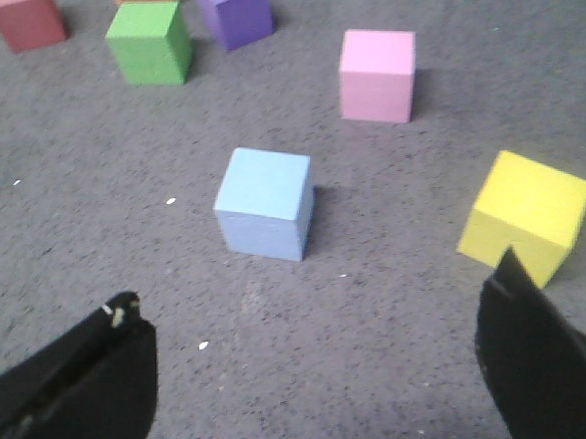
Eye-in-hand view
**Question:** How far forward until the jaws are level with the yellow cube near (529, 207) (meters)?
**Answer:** Around 0.205 meters

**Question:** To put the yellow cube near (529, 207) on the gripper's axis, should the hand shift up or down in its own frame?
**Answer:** Down

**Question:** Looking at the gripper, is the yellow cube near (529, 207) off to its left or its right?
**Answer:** Right

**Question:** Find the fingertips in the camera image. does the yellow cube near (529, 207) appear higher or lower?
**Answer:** Higher

